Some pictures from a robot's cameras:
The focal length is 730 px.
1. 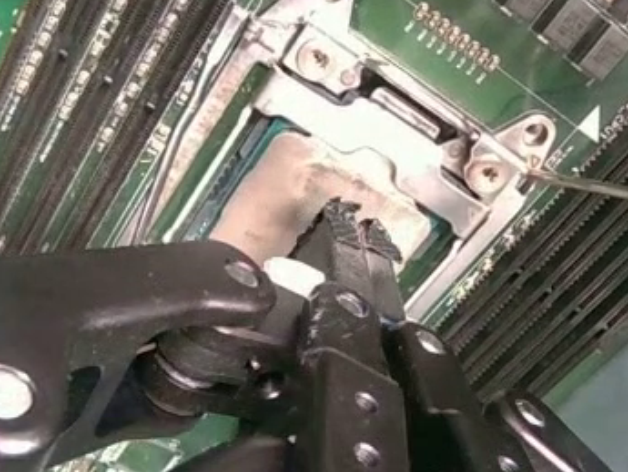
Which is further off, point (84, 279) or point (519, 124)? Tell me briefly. My answer is point (519, 124).
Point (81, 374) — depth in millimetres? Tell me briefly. Estimated at 89 millimetres.
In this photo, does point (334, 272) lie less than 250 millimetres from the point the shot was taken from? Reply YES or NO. YES
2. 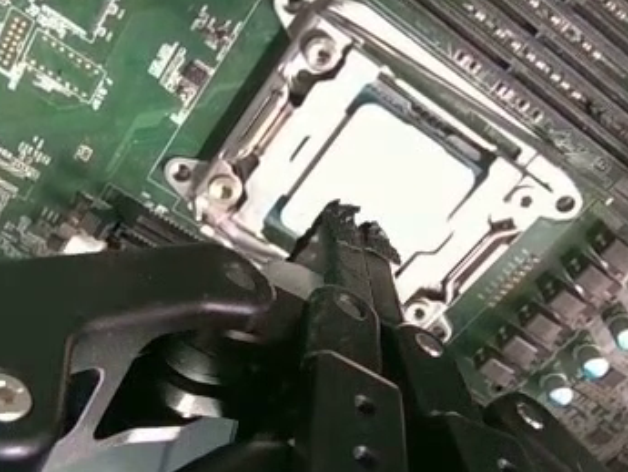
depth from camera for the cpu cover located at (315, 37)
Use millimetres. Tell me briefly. Its depth is about 182 millimetres.
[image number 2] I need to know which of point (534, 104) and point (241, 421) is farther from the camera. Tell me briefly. Point (534, 104) lies farther out.
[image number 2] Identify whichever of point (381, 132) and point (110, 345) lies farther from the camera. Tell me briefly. Point (381, 132) sits farther back.
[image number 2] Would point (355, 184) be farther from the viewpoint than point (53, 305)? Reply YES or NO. YES
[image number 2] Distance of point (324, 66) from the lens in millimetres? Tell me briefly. 184 millimetres or so.
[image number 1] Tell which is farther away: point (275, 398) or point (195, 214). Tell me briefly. Point (195, 214) lies farther out.
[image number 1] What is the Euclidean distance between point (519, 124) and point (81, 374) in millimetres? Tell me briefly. My estimate is 114 millimetres.
